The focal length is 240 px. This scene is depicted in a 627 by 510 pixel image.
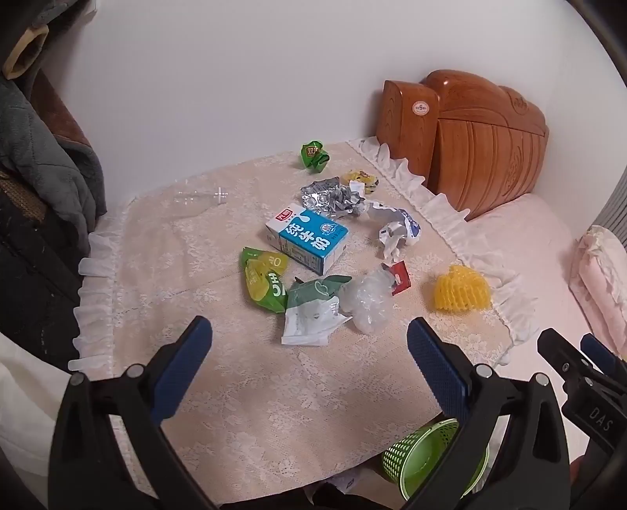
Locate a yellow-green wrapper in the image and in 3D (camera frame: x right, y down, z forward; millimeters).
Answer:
(263,283), at (-57, 34, 296)

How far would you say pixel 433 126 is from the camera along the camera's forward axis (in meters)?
0.500

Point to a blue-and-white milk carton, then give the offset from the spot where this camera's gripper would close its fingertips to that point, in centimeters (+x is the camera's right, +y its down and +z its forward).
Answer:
(310,239), offset (0.1, -5.6, 19.0)

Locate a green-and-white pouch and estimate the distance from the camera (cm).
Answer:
(314, 310), 25.6 cm

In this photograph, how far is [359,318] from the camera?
27.3 cm

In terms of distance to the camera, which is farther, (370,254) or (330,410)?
(370,254)

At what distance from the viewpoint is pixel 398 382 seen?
243 millimetres

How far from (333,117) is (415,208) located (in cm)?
30.0

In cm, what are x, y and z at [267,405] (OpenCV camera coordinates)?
(-4.7, 16.6, 23.0)

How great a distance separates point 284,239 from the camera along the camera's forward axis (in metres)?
0.332

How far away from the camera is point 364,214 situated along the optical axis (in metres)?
0.417

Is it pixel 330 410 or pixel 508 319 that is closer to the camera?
pixel 330 410

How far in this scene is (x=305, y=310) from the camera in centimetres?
26.2

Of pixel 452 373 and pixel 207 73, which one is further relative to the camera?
pixel 207 73

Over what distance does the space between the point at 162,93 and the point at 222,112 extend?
0.142 meters

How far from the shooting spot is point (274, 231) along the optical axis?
1.113ft

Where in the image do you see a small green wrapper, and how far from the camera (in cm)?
(314, 156), 45.6 cm

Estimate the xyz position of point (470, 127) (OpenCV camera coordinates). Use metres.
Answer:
(0.491, -0.393, 0.540)

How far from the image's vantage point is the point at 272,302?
28.4 cm

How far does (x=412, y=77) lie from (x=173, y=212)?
678 millimetres

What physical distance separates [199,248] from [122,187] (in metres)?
0.296
